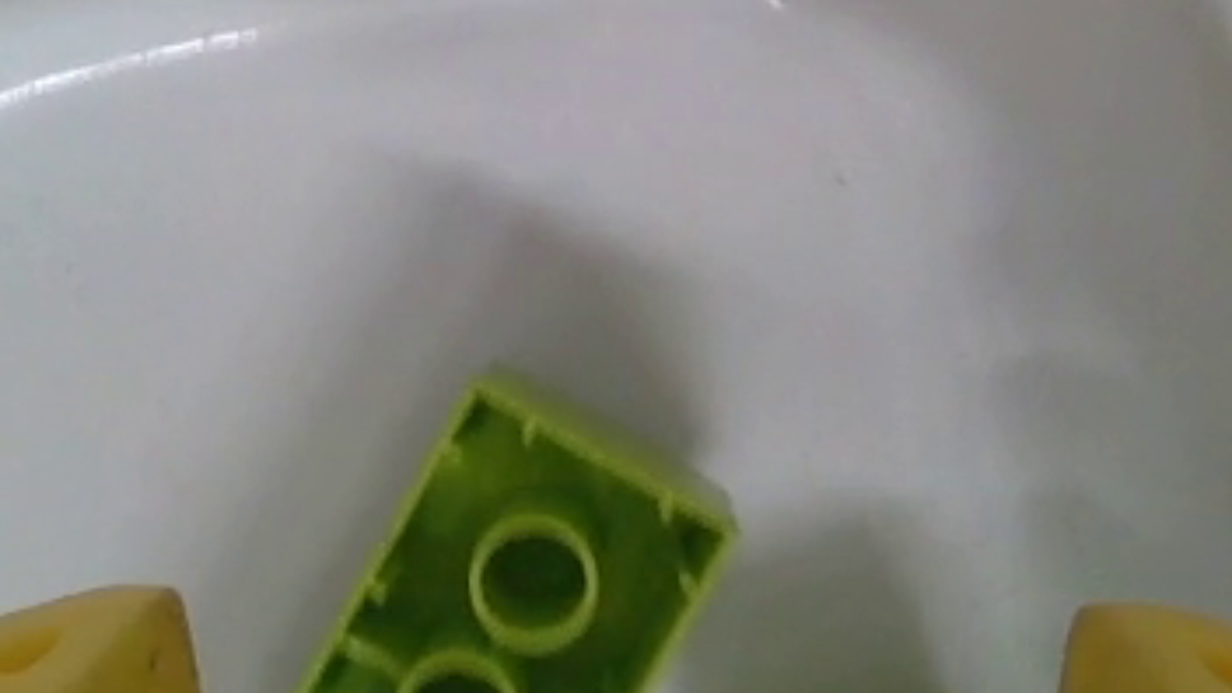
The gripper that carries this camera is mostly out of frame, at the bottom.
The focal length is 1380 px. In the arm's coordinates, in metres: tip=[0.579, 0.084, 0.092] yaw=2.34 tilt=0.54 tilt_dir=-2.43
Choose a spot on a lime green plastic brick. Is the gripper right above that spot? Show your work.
Lime green plastic brick: at (491, 659)
Going straight down, the gripper lands at: (614, 533)
Offset right in the image ≈ -0.013 m
Offset up in the image ≈ -0.012 m
Image right, in the arm's axes = (cos(yaw), sin(yaw)) = (cos(2.34), sin(2.34)) = (-0.696, 0.718)
Image up, in the arm's axes = (-sin(yaw), cos(yaw)) = (-0.718, -0.696)
Move = offset right × image right + offset up × image up = -0.013 × (-0.696, 0.718) + (-0.012) × (-0.718, -0.696) = (0.018, -0.001) m
Target = tip + move = (0.579, 0.084) + (0.018, -0.001) = (0.597, 0.083) m
Length of the move = √(0.018² + (-0.001)²) = 0.018 m
Lined up (within 0.02 m)? 0.018 < 0.02, so yes
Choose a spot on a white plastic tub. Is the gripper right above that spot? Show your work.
White plastic tub: at (71, 113)
Going straight down, the gripper lands at: (614, 533)
Offset right in the image ≈ -0.063 m
Offset up in the image ≈ 0.044 m
Image right, in the arm's axes = (cos(yaw), sin(yaw)) = (cos(2.34), sin(2.34)) = (-0.696, 0.718)
Image up, in the arm's axes = (-sin(yaw), cos(yaw)) = (-0.718, -0.696)
Move = offset right × image right + offset up × image up = -0.063 × (-0.696, 0.718) + 0.044 × (-0.718, -0.696) = (0.012, -0.076) m
Target = tip + move = (0.579, 0.084) + (0.012, -0.076) = (0.591, 0.008) m
Length of the move = √(0.012² + (-0.076)²) = 0.077 m
Lined up (within 0.02 m)? 0.077 ≥ 0.02, so no
